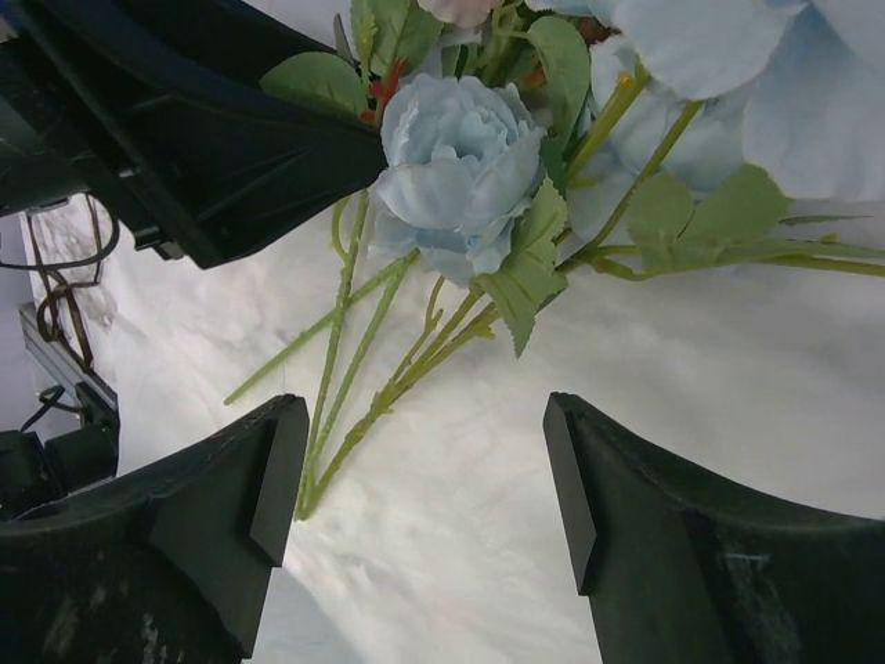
Would a 0.05 metres slot accommodate the pale blue rose at x=462, y=141 widthwise?
(A) Yes
(B) No
A
The length of the pale blue rose at x=462, y=141 is what?
(A) 0.057 metres
(B) 0.102 metres
A
what depth is the pale blue rose at x=462, y=141 at
(A) 0.257 metres
(B) 0.140 metres
B
